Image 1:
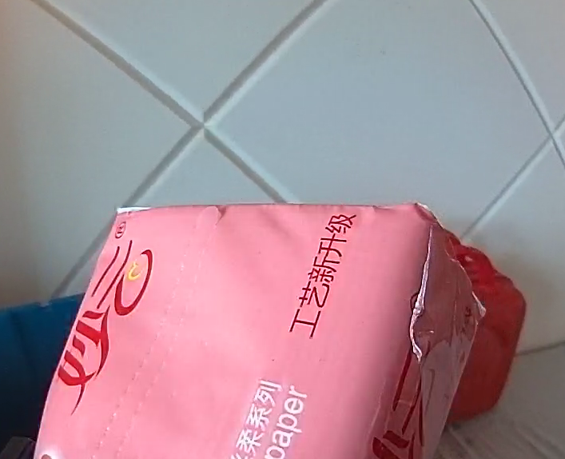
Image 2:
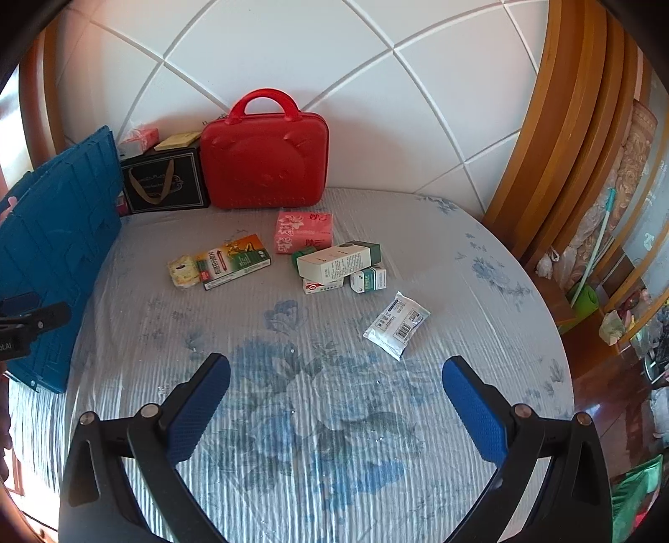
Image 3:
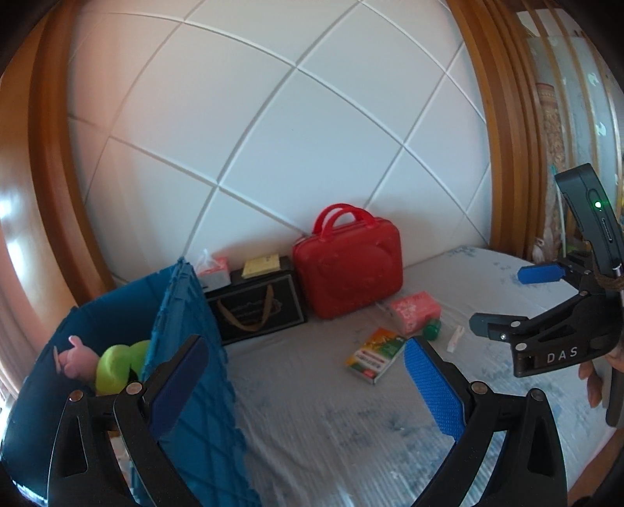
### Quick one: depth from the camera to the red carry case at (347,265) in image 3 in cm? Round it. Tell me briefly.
It's roughly 60 cm from the lens.

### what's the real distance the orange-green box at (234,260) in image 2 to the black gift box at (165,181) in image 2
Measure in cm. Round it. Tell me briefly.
I get 33 cm.

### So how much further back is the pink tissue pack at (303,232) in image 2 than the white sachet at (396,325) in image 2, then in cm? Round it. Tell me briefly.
Estimated 8 cm.

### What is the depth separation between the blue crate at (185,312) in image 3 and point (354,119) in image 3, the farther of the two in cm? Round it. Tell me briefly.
27 cm behind.

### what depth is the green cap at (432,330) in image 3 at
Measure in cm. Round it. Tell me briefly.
Around 51 cm.

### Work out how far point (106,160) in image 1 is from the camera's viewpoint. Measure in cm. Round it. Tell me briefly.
Maybe 57 cm.

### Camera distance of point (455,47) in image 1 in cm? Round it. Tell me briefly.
About 66 cm.

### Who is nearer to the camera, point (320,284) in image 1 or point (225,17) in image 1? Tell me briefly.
It's point (320,284) in image 1.

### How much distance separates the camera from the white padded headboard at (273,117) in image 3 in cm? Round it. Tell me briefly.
Roughly 57 cm from the viewpoint.

